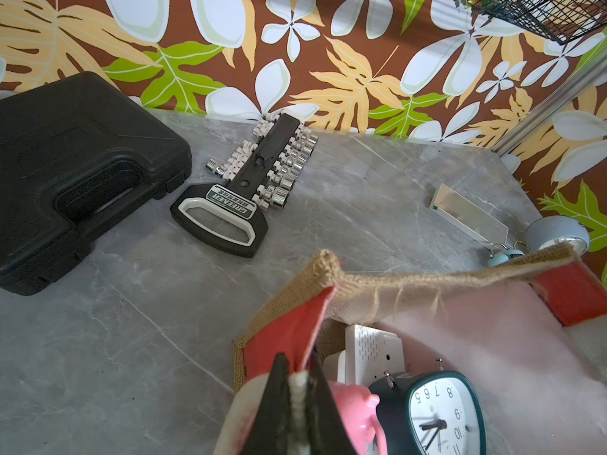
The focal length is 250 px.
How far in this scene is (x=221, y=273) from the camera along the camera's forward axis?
1.083 ft

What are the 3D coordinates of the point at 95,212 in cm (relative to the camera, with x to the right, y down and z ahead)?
(-24.6, -1.7, 29.2)

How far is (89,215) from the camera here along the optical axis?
284mm

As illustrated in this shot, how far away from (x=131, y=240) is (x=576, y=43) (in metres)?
0.921

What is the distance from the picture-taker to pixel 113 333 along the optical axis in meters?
0.262

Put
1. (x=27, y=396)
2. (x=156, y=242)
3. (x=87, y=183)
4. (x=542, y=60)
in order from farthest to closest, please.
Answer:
(x=542, y=60) > (x=156, y=242) > (x=87, y=183) > (x=27, y=396)

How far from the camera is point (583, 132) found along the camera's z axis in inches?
25.36

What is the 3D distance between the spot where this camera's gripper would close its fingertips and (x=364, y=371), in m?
0.202

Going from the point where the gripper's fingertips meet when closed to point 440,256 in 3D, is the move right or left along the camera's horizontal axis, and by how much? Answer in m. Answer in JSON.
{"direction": "right", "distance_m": 0.253}

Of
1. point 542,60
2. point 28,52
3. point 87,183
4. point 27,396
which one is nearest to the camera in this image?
point 27,396

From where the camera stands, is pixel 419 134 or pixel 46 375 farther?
pixel 419 134

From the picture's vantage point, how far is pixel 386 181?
535mm

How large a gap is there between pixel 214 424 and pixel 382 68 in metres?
0.588

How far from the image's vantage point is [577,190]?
2.151 feet

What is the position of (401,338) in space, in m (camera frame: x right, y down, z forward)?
(0.111, 0.117, 0.295)

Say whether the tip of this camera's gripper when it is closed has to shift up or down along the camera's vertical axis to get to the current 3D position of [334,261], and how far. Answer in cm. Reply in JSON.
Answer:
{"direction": "up", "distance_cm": 3.8}

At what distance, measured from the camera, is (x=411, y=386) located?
21.8cm

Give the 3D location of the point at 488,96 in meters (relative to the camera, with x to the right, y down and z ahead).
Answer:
(0.444, -0.296, 0.629)

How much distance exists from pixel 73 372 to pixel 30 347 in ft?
0.154

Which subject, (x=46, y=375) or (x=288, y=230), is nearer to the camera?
(x=46, y=375)

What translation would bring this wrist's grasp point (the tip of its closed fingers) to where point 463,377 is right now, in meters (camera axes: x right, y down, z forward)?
(0.146, 0.076, 0.139)

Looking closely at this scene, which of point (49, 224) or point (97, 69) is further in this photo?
point (97, 69)

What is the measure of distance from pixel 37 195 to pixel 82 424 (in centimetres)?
20.7

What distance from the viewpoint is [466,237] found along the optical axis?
528 millimetres

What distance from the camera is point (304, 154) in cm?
46.9

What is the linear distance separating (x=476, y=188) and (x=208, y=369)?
676mm

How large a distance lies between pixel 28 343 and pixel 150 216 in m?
0.166
